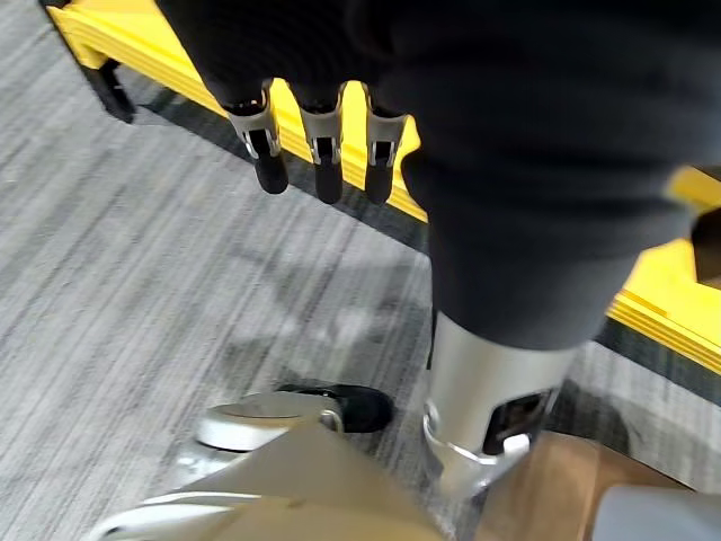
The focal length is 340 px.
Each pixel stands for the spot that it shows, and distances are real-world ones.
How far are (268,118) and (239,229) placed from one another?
1.710 feet

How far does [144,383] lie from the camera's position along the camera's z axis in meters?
0.53

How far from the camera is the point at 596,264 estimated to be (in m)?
0.06

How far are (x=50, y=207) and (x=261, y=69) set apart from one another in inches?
29.02

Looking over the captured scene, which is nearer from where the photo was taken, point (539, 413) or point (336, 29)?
point (336, 29)

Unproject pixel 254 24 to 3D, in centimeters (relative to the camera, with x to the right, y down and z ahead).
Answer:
(-2.3, -5.1, 6.7)

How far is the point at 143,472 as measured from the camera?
19.88 inches

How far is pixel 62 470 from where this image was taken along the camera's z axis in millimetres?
491

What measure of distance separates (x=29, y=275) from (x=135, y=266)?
164mm

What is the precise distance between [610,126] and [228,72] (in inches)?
3.18

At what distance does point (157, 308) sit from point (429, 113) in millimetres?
627

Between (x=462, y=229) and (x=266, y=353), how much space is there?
1.787 ft

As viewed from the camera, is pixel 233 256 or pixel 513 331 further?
pixel 233 256

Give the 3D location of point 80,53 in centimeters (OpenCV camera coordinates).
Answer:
(-48.2, -37.9, 55.4)

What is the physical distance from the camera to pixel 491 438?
0.323 feet

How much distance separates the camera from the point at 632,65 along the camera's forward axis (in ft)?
0.14

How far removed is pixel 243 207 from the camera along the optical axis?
0.62m

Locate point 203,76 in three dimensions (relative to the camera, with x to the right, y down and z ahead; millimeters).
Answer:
(-43, -52, 86)

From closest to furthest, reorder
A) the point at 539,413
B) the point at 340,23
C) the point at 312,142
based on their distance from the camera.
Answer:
the point at 340,23
the point at 539,413
the point at 312,142

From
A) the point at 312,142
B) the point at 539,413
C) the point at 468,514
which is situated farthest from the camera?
the point at 468,514

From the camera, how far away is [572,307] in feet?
0.24

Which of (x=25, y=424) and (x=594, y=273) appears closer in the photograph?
(x=594, y=273)

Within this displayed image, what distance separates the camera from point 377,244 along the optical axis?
0.64 metres
